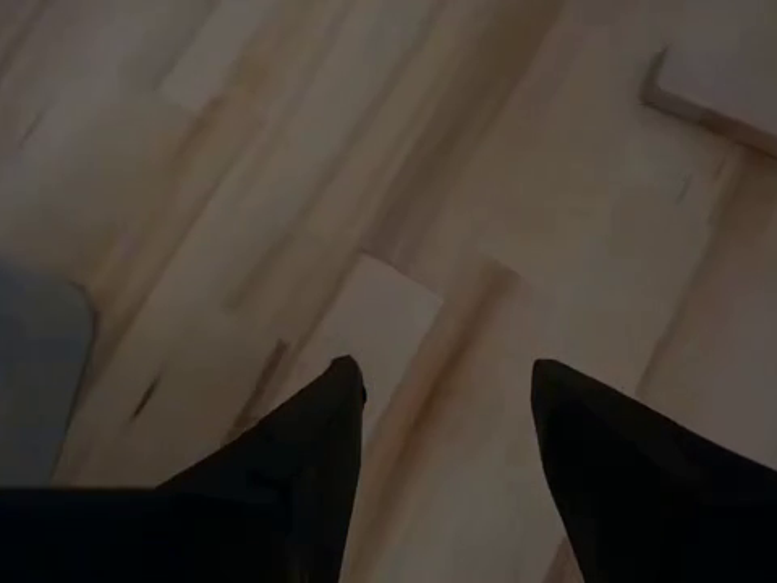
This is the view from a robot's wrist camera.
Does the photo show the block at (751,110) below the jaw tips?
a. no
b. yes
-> a
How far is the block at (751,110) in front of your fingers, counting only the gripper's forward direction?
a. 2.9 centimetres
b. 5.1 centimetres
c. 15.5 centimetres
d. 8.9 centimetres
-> c
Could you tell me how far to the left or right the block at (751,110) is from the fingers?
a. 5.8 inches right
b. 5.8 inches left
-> a
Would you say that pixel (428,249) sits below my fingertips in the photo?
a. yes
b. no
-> b
